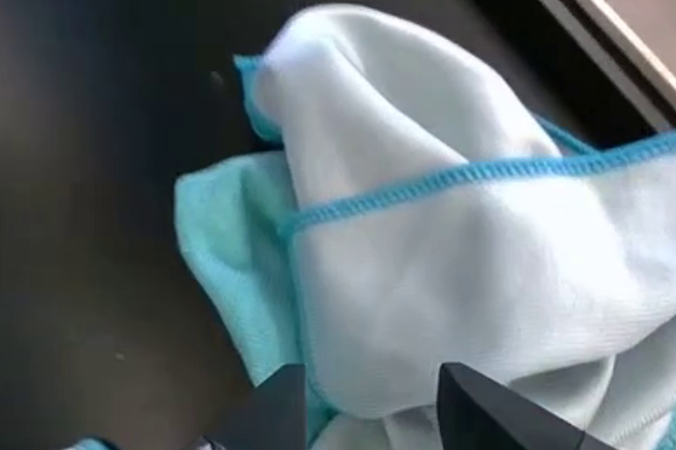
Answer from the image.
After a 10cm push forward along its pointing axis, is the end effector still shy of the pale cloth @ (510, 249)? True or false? False
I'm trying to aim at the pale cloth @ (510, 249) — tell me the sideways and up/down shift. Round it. Right 4cm; up 2cm
